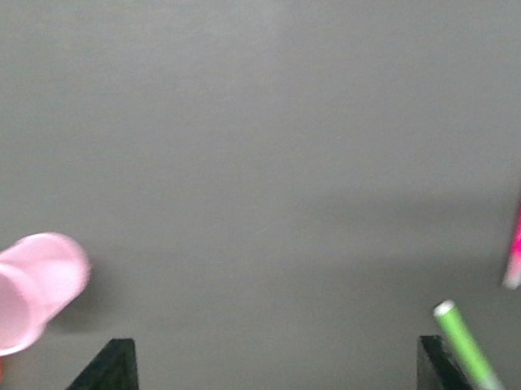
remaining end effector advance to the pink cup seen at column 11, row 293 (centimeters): 32
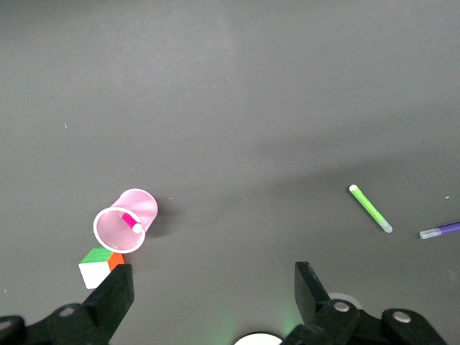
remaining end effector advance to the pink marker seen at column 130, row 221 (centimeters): 34
